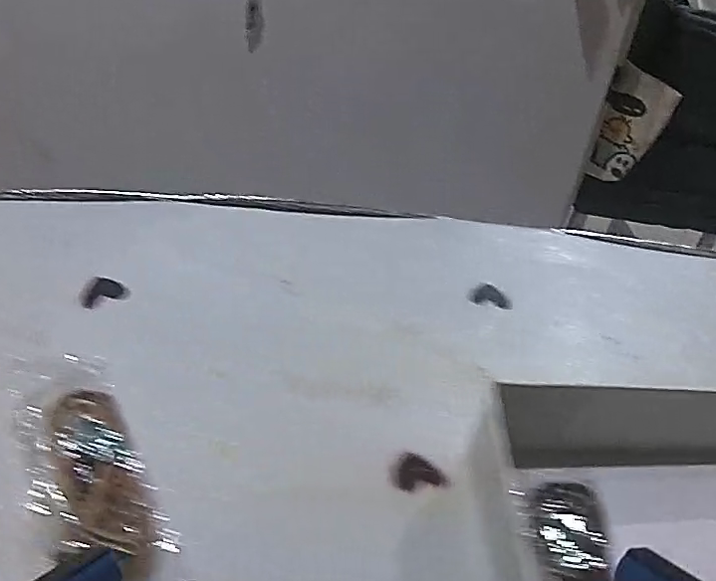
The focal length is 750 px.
Which is farther away in this picture, the surface at x=367, y=289 or the surface at x=215, y=133?
Answer:
surface at x=215, y=133
Need depth of the surface at x=682, y=464 from the camera. (in mm) Just the number.
Answer:
410
How far away does the surface at x=222, y=145 sit from the point where this was shot? (in mm) Just the number.
Answer:
1179
Compute the norm of the vector from the surface at x=322, y=56 to the surface at x=704, y=376. (in mm) Just the number.
Answer:
812
